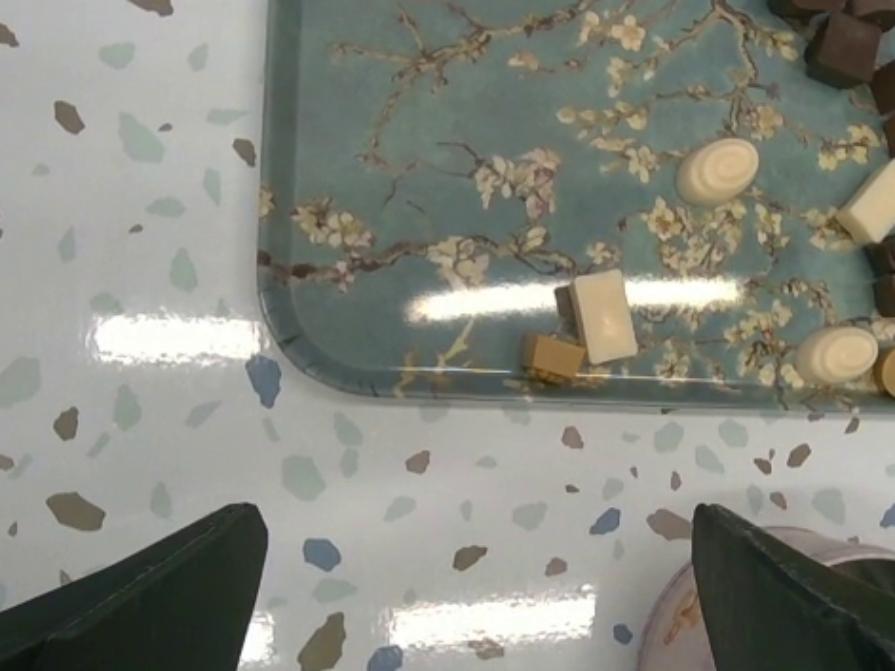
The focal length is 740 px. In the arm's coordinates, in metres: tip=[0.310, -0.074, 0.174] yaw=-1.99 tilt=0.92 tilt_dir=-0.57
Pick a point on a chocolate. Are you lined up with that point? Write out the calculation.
Chocolate: at (842, 48)
Where the gripper would land if lowered straight down: (413, 481)
Error right in the picture ≈ 0.186 m
Error up in the picture ≈ 0.192 m
Picture right, in the arm's axes = (cos(yaw), sin(yaw)) = (cos(-1.99), sin(-1.99)) = (-0.407, -0.913)
Picture up, in the arm's axes = (-sin(yaw), cos(yaw)) = (0.913, -0.407)
Move = error right · picture right + error up · picture up = 0.186 · (-0.407, -0.913) + 0.192 · (0.913, -0.407) = (0.100, -0.248) m
New position = tip + move = (0.310, -0.074) + (0.100, -0.248) = (0.410, -0.322) m
Length of the move = √(0.100² + (-0.248)²) = 0.267 m
Lined up (within 0.02 m)? 0.267 ≥ 0.02, so no
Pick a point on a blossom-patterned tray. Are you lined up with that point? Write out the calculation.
Blossom-patterned tray: at (489, 99)
Where the gripper would land if lowered straight down: (413, 481)
Error right in the picture ≈ 0.028 m
Error up in the picture ≈ 0.160 m
Picture right, in the arm's axes = (cos(yaw), sin(yaw)) = (cos(-1.99), sin(-1.99)) = (-0.407, -0.913)
Picture up, in the arm's axes = (-sin(yaw), cos(yaw)) = (0.913, -0.407)
Move = error right · picture right + error up · picture up = 0.028 · (-0.407, -0.913) + 0.160 · (0.913, -0.407) = (0.135, -0.091) m
New position = tip + move = (0.310, -0.074) + (0.135, -0.091) = (0.445, -0.165) m
Length of the move = √(0.135² + (-0.091)²) = 0.163 m
Lined up (within 0.02 m)? 0.163 ≥ 0.02, so no
